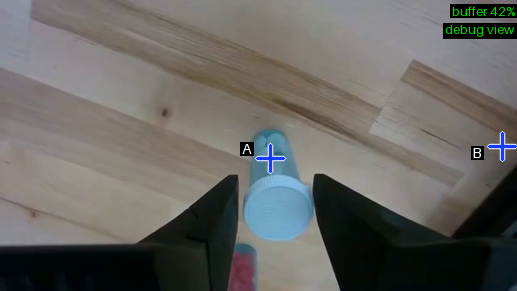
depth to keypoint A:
12.3 cm
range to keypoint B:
14.2 cm
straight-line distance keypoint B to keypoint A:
12.9 cm
